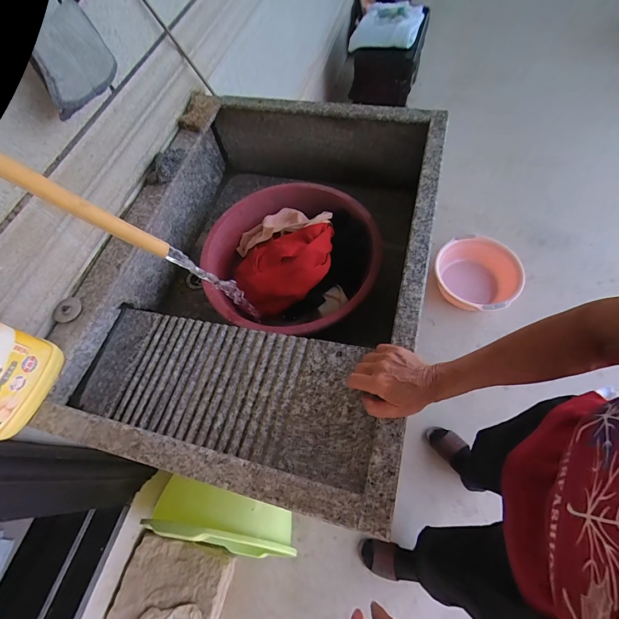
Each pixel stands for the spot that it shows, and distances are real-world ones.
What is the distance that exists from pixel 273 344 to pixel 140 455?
250 mm

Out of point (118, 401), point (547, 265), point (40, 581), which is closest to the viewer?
point (118, 401)

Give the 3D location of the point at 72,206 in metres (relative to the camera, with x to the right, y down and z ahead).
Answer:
(-0.258, -0.112, 0.363)

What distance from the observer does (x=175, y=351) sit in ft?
2.031

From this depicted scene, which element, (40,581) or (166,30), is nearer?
(166,30)

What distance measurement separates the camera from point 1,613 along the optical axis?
82.0cm

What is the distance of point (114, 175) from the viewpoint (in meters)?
0.625

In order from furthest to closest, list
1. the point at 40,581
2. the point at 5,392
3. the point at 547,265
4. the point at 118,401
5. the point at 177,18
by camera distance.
1. the point at 547,265
2. the point at 40,581
3. the point at 177,18
4. the point at 118,401
5. the point at 5,392

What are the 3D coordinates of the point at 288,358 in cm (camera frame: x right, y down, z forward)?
(-3.5, 8.1, 55.7)

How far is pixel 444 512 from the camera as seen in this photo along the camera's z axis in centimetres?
103.6

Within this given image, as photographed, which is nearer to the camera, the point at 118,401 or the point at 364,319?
the point at 118,401

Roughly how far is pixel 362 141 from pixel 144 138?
1.579 ft

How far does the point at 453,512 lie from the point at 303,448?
83.3cm

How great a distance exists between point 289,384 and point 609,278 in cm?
148.6

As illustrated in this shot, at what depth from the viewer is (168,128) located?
0.721 metres

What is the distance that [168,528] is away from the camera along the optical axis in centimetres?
72.4

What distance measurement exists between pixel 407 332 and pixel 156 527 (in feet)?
2.287

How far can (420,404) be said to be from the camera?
0.430m

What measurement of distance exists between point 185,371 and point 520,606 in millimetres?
576

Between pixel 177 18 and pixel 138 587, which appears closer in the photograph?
pixel 177 18

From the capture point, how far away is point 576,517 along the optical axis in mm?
263

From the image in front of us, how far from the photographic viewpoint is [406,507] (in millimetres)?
1053

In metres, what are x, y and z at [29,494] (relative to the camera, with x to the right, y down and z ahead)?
(-0.501, 0.331, 0.596)
